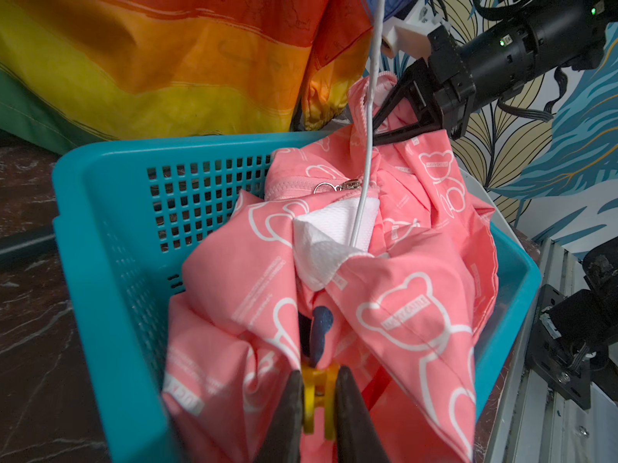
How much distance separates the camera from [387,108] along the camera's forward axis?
253mm

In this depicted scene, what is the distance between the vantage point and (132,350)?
11.2cm

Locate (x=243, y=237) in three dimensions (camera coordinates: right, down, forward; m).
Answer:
(-0.032, 0.003, 0.129)

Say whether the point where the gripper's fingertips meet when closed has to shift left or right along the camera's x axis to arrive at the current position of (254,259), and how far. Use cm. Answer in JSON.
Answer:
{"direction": "left", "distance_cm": 2.9}

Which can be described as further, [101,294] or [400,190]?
[400,190]

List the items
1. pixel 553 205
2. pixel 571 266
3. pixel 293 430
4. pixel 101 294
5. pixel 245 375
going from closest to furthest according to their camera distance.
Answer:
pixel 293 430 < pixel 245 375 < pixel 101 294 < pixel 571 266 < pixel 553 205

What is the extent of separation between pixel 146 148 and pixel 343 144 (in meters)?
0.166

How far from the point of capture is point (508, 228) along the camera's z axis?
396 millimetres

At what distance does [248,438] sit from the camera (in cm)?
9.6

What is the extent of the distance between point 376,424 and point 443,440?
0.032 m

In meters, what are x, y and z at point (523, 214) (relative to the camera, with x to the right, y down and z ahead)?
(0.520, -0.038, 0.606)

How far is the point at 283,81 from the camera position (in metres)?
0.247

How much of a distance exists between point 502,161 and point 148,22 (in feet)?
2.324

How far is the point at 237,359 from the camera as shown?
0.108m

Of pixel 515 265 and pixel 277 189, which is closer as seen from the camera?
pixel 277 189

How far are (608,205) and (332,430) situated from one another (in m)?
0.742

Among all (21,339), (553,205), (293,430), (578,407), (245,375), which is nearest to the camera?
(293,430)

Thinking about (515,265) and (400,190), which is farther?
(515,265)

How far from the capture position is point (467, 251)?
230 millimetres

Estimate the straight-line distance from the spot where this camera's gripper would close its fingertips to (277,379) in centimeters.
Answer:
1.7

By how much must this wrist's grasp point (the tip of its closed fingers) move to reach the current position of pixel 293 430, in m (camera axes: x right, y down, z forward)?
(-0.008, -0.003, -0.029)

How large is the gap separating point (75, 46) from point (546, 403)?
22.46 inches

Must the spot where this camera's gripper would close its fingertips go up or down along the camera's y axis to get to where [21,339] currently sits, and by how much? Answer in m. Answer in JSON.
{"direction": "down", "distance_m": 0.020}

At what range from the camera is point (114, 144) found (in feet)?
0.611

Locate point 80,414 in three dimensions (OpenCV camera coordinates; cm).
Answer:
(-14.6, 11.0, 17.2)

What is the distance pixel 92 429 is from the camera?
0.555 feet

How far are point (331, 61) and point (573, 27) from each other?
0.198m
